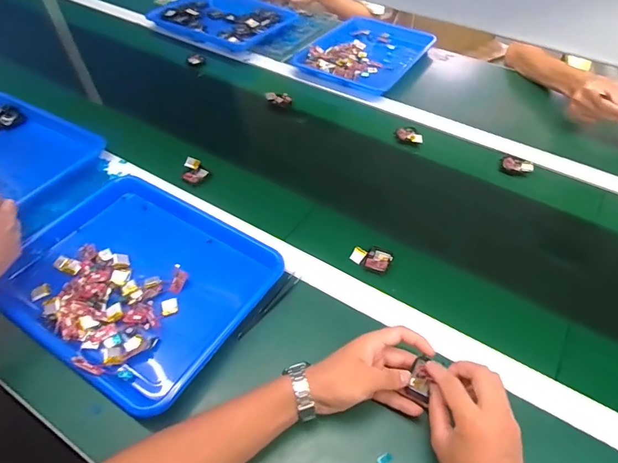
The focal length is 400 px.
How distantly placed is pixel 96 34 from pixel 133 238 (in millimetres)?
1133

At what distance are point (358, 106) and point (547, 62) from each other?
1.372ft

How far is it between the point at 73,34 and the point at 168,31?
558mm

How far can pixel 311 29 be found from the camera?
3.404ft

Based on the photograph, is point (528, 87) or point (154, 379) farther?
point (528, 87)

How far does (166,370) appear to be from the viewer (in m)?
0.489

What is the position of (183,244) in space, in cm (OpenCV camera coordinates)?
(-17.7, 1.9, 60.1)

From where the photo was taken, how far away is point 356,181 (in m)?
0.905

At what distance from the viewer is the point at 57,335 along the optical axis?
50.7 cm

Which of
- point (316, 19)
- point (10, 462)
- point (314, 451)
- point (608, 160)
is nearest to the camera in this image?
point (314, 451)

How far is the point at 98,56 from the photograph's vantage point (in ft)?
4.850

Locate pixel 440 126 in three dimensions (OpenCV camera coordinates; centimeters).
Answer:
(25.3, -20.1, 75.0)

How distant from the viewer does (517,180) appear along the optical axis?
0.699 m

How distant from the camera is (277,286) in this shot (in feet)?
1.793

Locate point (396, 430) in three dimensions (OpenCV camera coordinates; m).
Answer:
(0.095, 0.215, 0.428)

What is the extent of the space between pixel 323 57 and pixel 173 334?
678 millimetres

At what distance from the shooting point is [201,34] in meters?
1.003

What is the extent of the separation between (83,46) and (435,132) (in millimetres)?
1287

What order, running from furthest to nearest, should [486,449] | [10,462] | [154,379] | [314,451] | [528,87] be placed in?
[528,87], [10,462], [154,379], [314,451], [486,449]

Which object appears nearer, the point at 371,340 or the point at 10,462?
the point at 371,340

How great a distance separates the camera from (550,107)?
0.858 meters

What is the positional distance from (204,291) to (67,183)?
12.47 inches

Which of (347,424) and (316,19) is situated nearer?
(347,424)
